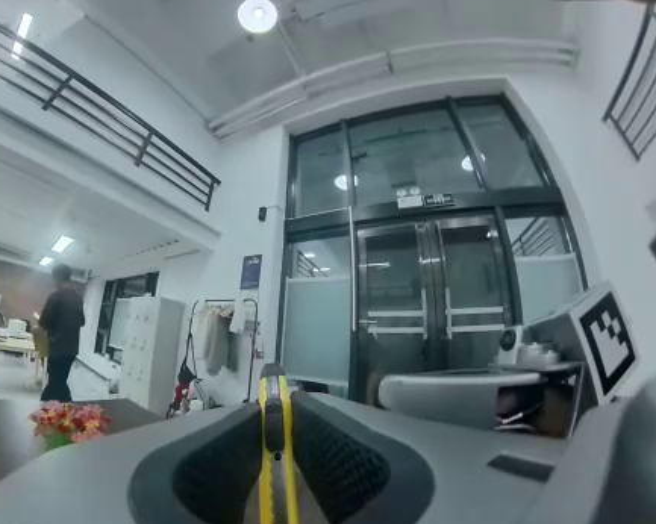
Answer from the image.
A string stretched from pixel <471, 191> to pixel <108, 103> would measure 444.6 cm.
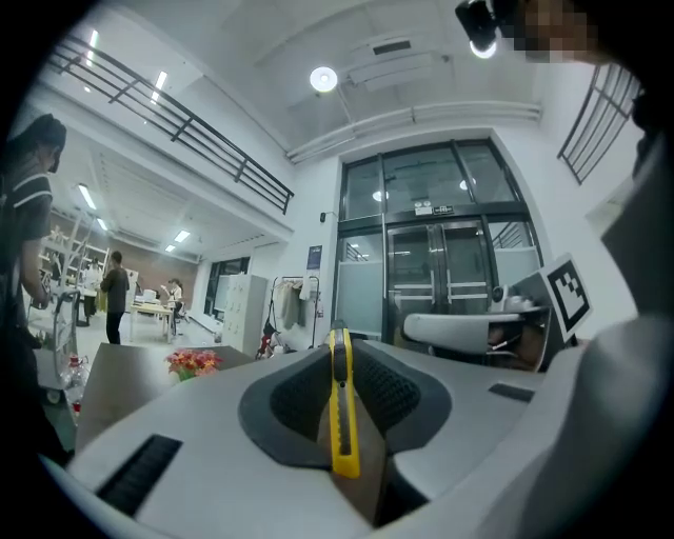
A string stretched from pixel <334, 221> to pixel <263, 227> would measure 132.7 cm.
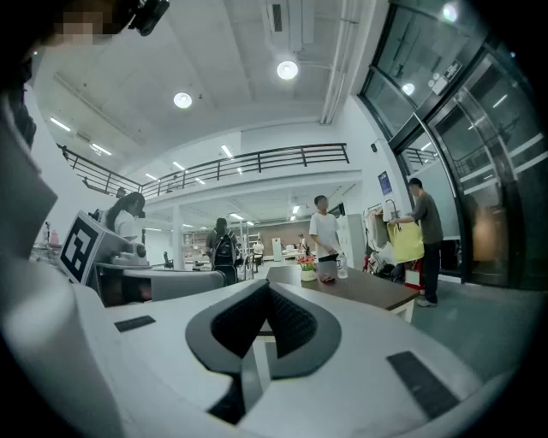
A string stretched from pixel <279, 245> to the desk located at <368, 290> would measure 537.6 cm.
